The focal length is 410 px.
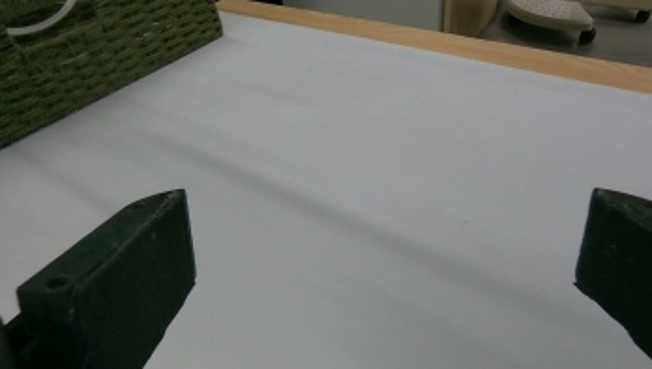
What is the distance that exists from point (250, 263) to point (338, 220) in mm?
66

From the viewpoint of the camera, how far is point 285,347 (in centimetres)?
22.4

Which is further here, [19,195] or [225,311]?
[19,195]

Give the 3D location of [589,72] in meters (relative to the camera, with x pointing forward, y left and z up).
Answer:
(0.408, -0.276, 0.118)

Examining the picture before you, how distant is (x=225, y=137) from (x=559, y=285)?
290mm

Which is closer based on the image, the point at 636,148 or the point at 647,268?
the point at 647,268

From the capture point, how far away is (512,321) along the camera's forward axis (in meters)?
0.21

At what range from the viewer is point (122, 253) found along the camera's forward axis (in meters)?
0.07

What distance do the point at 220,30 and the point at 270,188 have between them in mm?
332

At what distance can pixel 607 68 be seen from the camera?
411mm

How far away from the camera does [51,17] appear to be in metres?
0.41

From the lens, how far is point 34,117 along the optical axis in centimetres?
42.1

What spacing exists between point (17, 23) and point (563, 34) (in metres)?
1.88

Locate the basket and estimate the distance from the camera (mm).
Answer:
(74, 45), 429 mm

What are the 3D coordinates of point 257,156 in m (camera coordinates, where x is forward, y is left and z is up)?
(0.351, 0.058, 0.024)

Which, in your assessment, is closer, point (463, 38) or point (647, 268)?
point (647, 268)

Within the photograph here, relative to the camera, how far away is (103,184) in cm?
35.2

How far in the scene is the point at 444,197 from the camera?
28.7 centimetres

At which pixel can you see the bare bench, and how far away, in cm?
[373, 158], 32.9 cm
